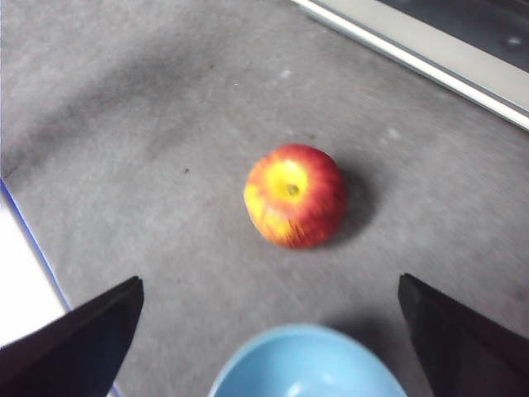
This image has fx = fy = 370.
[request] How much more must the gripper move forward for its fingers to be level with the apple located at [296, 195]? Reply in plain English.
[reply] The axial distance from the jaws to the apple located at [296, 195] is 127 millimetres.
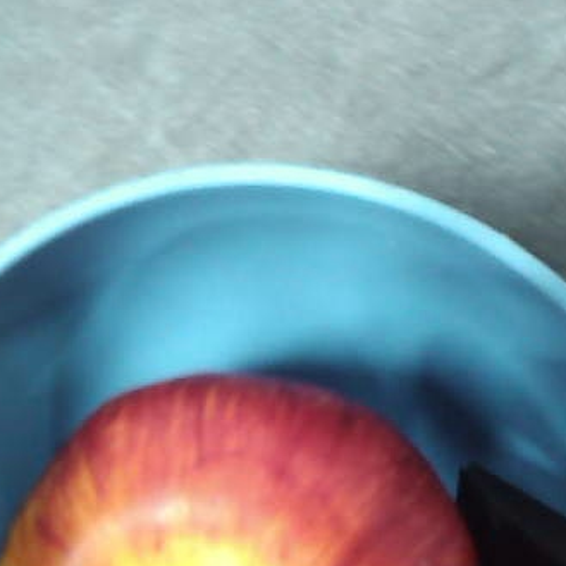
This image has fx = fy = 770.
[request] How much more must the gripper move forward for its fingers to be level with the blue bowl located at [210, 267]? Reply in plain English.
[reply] The axial distance from the jaws to the blue bowl located at [210, 267] is 24 millimetres.
